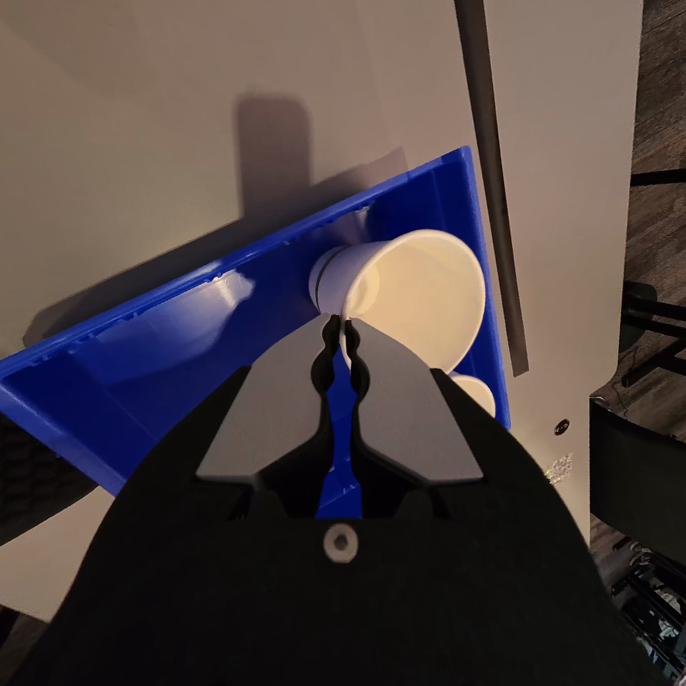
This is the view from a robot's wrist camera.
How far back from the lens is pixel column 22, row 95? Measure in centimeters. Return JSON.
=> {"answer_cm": 15.8}
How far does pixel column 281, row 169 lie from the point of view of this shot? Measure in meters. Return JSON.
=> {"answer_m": 0.209}
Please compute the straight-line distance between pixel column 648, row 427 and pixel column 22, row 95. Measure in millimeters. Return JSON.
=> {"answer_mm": 3246}
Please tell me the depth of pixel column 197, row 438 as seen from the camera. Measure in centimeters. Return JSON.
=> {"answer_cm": 7.0}
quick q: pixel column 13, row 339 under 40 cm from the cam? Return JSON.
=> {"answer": true}
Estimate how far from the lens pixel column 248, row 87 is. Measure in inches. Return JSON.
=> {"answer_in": 7.3}
